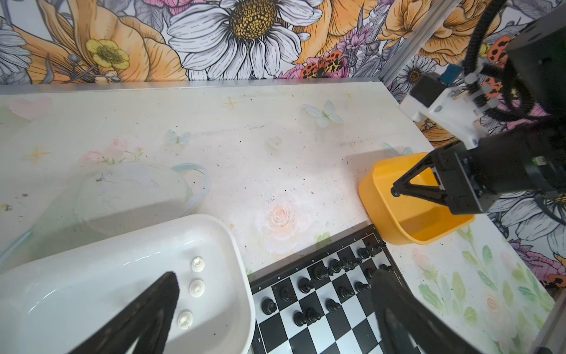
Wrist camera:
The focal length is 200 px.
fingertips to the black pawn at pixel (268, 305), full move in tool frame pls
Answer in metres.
In the end effector's own frame, reaching the black pawn at pixel (268, 305) takes a move of 0.008 m left, 0.186 m down and 0.103 m forward.
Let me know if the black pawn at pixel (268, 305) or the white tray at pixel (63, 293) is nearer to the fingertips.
Of the two candidates, the black pawn at pixel (268, 305) and the white tray, the one nearest the TCP is the black pawn.
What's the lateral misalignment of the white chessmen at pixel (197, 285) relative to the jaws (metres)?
With respect to the gripper tips, the lateral displacement of the white chessmen at pixel (197, 285) is 0.105 m left.
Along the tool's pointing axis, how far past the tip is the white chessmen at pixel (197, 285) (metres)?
The along-axis distance from the fingertips to the white chessmen at pixel (197, 285) works out to 0.117 m.
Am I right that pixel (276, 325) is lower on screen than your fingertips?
Yes.
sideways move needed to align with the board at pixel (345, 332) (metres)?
To line the gripper up with the board, it needs to move 0.103 m right.
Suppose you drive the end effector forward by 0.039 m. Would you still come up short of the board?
Yes
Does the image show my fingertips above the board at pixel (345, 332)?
Yes.
